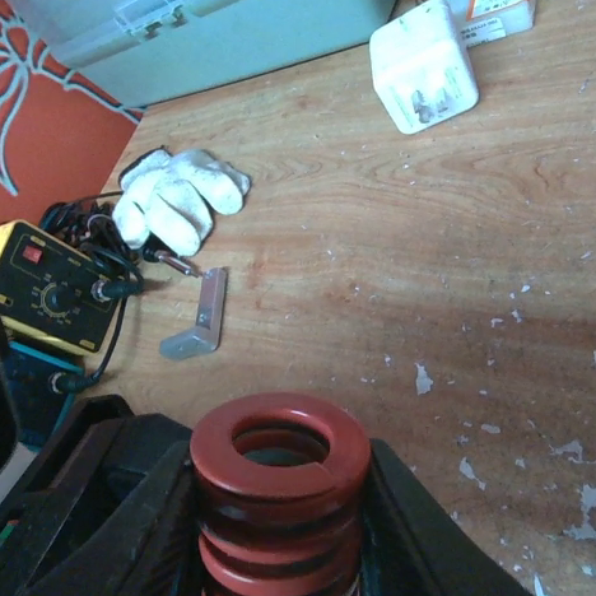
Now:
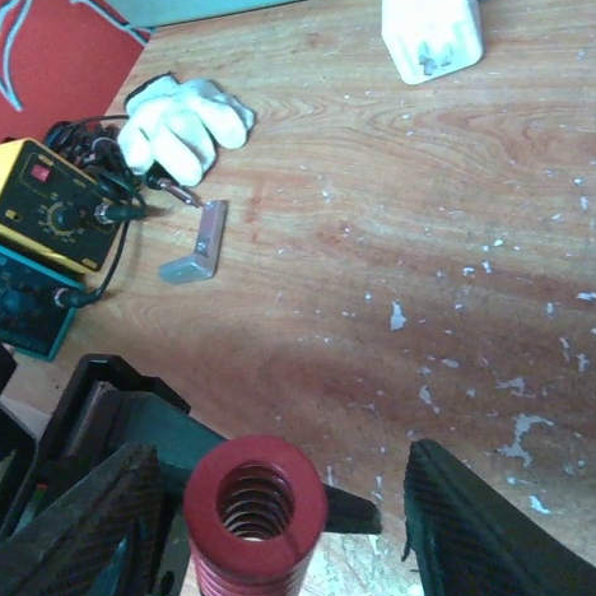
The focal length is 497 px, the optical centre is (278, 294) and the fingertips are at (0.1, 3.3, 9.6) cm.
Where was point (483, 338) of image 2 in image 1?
[525, 397]
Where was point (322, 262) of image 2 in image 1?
[333, 325]
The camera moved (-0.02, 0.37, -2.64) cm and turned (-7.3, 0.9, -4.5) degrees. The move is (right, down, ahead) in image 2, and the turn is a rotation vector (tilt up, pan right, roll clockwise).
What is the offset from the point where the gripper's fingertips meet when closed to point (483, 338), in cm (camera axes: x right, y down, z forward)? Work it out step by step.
Match in image 1: (525, 397)
Lens distortion: small, but the point shifts too little to triangulate reliably
Depth by eye ≈ 26.9 cm
Right of the camera = (x - centre x) · depth / focal length = (483 - 278) · 26.9 / 497 = 11.1 cm
Down from the camera = (y - centre y) · depth / focal length = (338 - 294) · 26.9 / 497 = 2.4 cm
From the fingertips = (right, down, depth) - fingertips = (11.1, 2.4, 26.9) - (0.1, 3.3, 9.6) = (11.0, -0.9, 17.3) cm
Between the fingers? no
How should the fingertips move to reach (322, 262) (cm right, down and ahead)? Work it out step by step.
Match in image 1: (333, 325)
Lens distortion: small
Corrected for the turn = (333, 325) rotated by (7.3, -0.9, 4.5) degrees = (325, 266)
Parallax in y = 266 - 262 = 4 px, too small to triangulate
Depth by eye ≈ 34.8 cm
Right of the camera = (x - centre x) · depth / focal length = (322 - 278) · 34.8 / 497 = 3.1 cm
Down from the camera = (y - centre y) · depth / focal length = (262 - 294) · 34.8 / 497 = -2.2 cm
From the fingertips = (right, down, depth) - fingertips = (3.1, -2.2, 34.8) - (0.1, 3.3, 9.6) = (3.0, -5.5, 25.2) cm
Between the fingers? no
